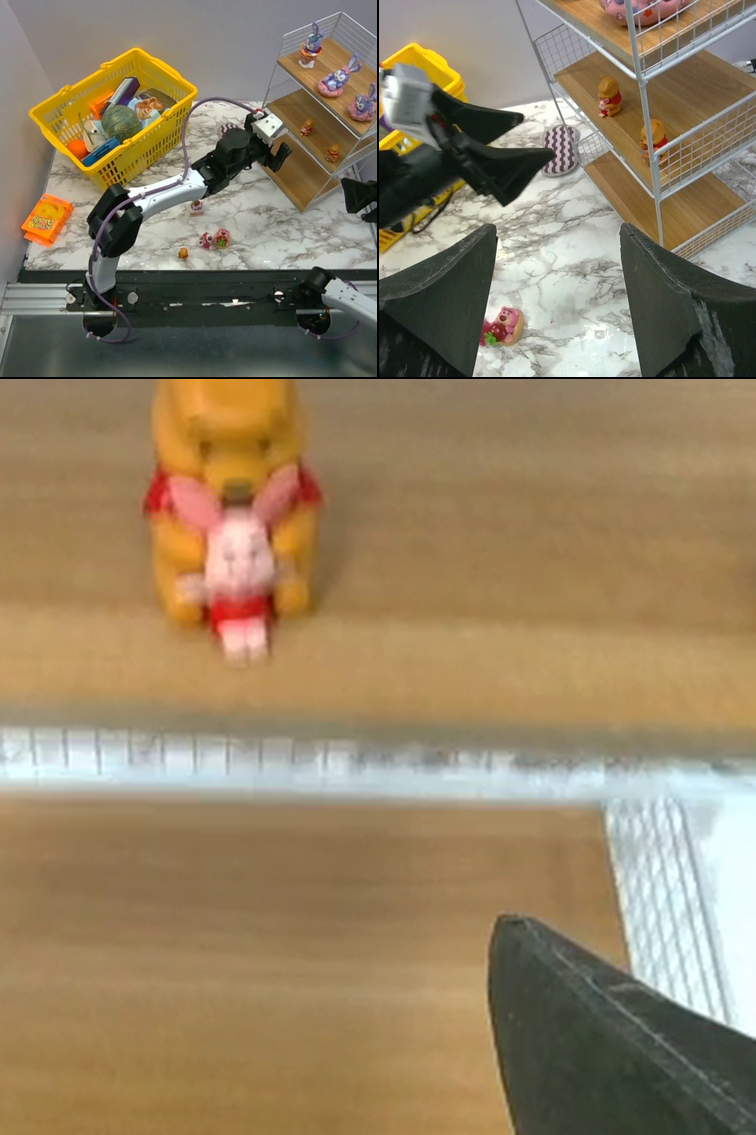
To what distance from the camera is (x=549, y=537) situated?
0.721ft

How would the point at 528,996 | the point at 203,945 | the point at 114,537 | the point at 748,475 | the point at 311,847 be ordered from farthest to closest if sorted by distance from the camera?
the point at 311,847 > the point at 203,945 > the point at 748,475 > the point at 114,537 > the point at 528,996

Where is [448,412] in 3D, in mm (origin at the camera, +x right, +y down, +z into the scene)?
(14, -70, 245)

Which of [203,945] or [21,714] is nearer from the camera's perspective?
[21,714]

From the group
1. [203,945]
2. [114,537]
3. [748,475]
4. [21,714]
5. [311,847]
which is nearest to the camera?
[21,714]

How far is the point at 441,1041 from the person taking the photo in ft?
1.367

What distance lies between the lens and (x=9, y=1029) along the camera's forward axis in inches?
15.71

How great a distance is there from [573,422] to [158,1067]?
259mm

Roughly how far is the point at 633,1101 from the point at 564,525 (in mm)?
139

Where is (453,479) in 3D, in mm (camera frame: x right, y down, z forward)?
(14, -53, 230)

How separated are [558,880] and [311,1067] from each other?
12.8cm

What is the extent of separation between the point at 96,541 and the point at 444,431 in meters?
0.076

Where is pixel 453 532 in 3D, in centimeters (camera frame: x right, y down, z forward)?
(1.3, -4.1, 21.9)

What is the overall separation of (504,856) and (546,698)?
288mm

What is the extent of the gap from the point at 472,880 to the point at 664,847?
3.53 inches

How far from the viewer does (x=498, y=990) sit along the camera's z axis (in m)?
0.148

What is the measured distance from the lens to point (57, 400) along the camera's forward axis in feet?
0.788

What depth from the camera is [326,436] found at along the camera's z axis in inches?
9.33

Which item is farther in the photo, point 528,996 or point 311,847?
point 311,847

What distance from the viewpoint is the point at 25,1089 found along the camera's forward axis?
0.385m

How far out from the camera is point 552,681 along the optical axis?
0.639 feet

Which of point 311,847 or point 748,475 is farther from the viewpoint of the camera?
point 311,847

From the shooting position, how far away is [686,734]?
19.1cm
